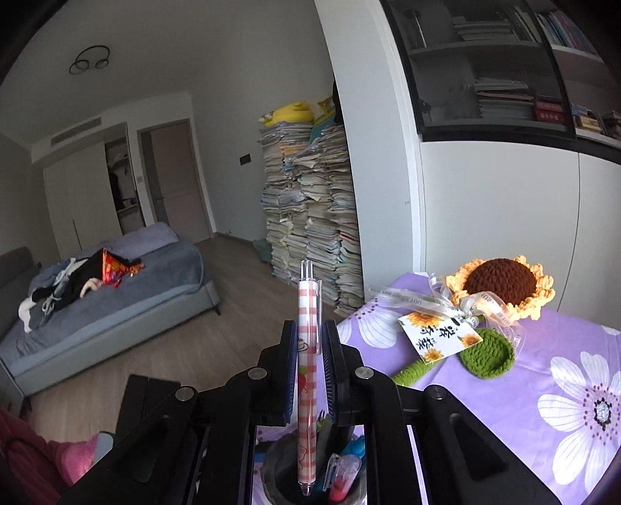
Between the crocheted sunflower at (501, 284) and the spot at (240, 125), the one closer to the camera is the crocheted sunflower at (501, 284).
Measured from the camera, the closer of the spot at (378, 136) and the pink-and-white checked plastic pen at (307, 389) is the pink-and-white checked plastic pen at (307, 389).
Of the spot at (296, 92) and the spot at (204, 114), the lower depth value goes to the spot at (296, 92).
In the real scene, the crocheted sunflower at (501, 284) and the pink-and-white checked plastic pen at (307, 389) are separated by 1.1 feet, point to point.
